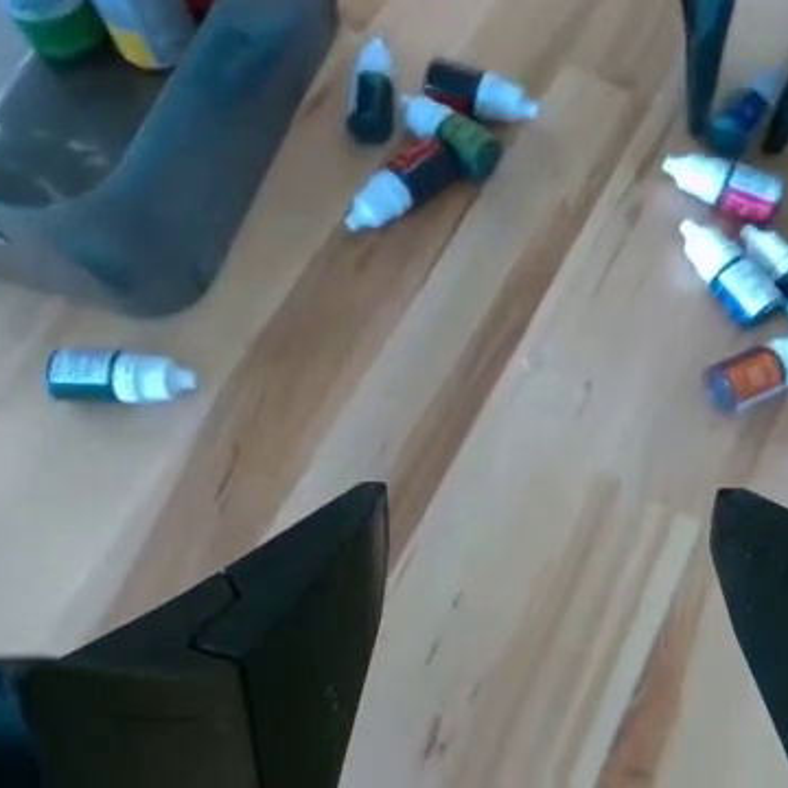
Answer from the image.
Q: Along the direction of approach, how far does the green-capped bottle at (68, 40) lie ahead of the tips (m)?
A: 0.229
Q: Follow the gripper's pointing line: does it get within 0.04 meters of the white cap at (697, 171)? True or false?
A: False.
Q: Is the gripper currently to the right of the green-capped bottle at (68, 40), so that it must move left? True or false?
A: True.
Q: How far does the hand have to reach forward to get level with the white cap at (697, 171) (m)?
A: 0.203
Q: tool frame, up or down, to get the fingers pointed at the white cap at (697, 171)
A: up
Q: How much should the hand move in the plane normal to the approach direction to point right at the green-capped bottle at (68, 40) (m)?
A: left 0.190; up 0.096
